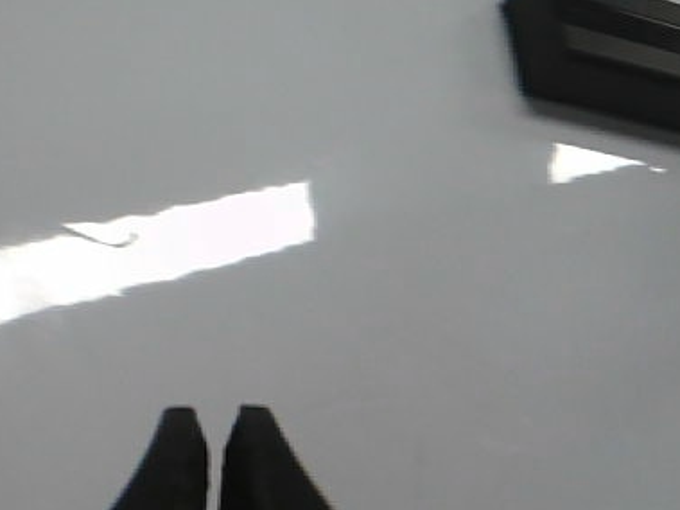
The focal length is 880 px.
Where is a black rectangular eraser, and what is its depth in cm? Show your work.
Pixel: (601, 47)
Opposite edges: (629, 118), (663, 0)
Apparent size = √((663 - 629)² + (118 - 0)²) = 123 px
Physical size ≈ 4.9 cm
Depth = focal length × physical size / apparent size = 880 × 4.9 / 123 = 35.1 cm
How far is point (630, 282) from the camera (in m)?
0.312
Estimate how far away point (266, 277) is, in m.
0.264
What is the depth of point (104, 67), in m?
0.279
